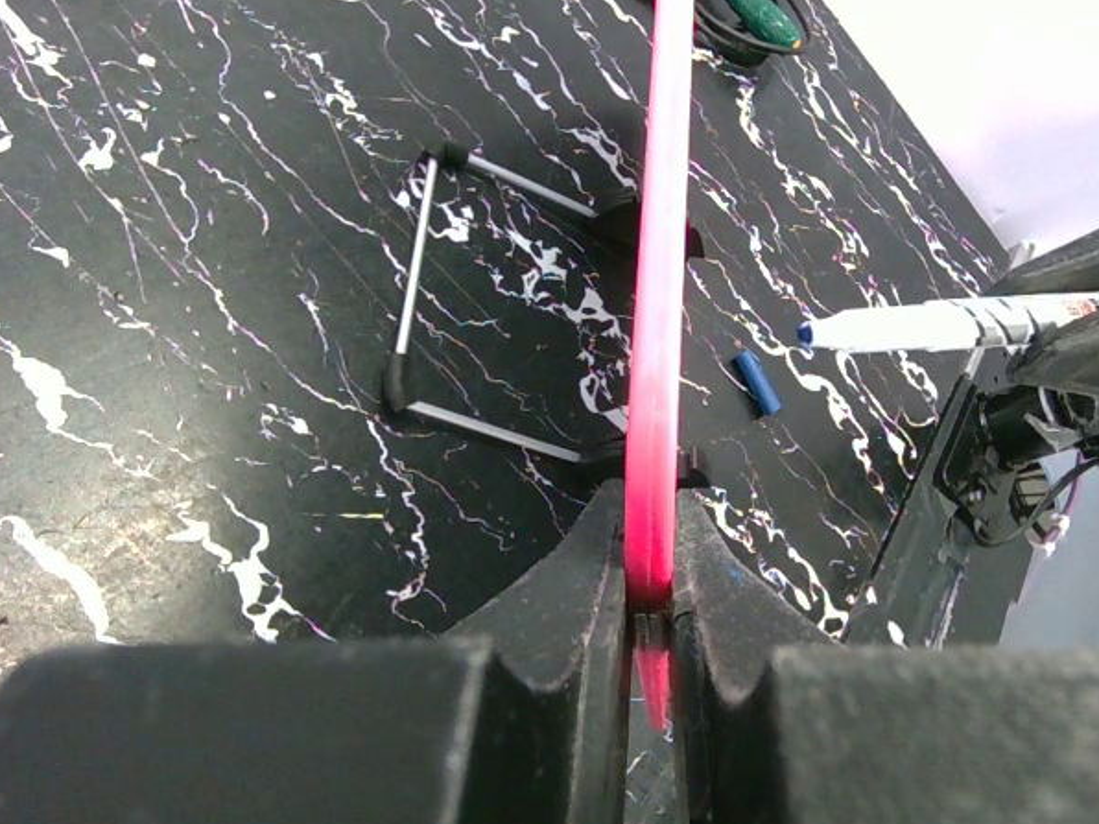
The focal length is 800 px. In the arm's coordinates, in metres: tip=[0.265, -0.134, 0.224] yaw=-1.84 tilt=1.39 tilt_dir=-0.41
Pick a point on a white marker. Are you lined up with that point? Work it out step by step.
White marker: pixel (987, 321)
Where the gripper would land if lowered straight down: (319, 648)
Offset right in the picture ≈ 0.045 m
Offset up in the picture ≈ 0.032 m
Picture right, in the arm's axes = (cos(yaw), sin(yaw)) = (cos(-1.84), sin(-1.84)) = (-0.266, -0.964)
Picture up, in the arm's axes = (-sin(yaw), cos(yaw)) = (0.964, -0.266)
Move = offset right × picture right + offset up × picture up = 0.045 × (-0.266, -0.964) + 0.032 × (0.964, -0.266) = (0.019, -0.052) m
Goal = tip + move = (0.265, -0.134) + (0.019, -0.052) = (0.284, -0.186) m
Length of the move = √(0.019² + (-0.052)²) = 0.055 m
Lined up (within 0.02 m)? 0.055 ≥ 0.02, so no
